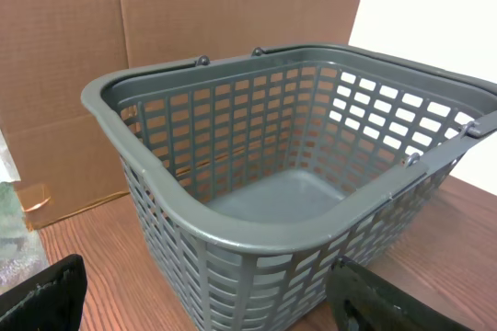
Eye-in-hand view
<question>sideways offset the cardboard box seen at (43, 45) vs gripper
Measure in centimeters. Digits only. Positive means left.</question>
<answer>21.0</answer>
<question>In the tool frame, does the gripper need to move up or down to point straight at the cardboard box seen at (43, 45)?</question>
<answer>up</answer>
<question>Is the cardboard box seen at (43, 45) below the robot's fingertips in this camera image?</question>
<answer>no</answer>
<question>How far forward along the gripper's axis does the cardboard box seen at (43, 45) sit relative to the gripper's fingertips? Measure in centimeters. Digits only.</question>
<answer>34.3</answer>
